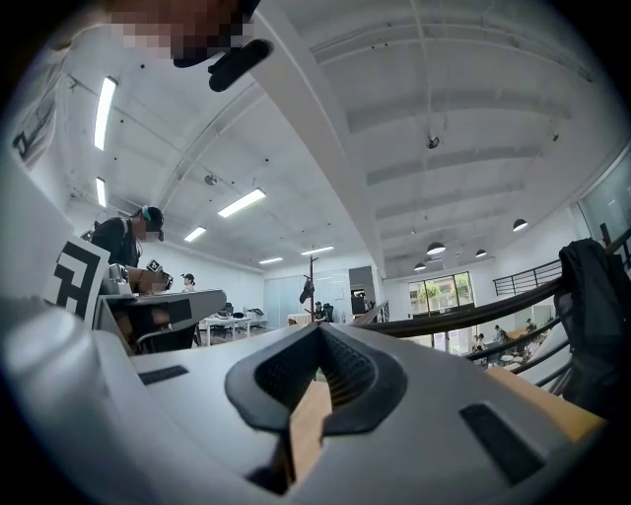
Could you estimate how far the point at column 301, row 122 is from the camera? 0.756 m
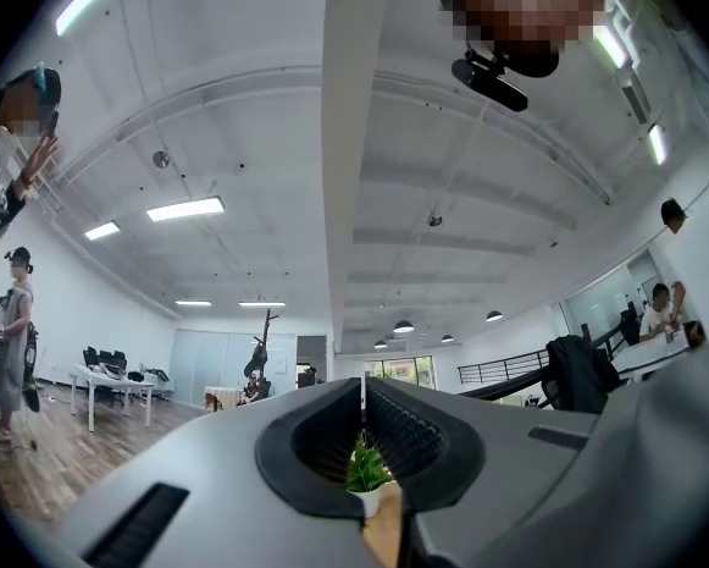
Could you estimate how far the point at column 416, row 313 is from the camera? 6.548 m
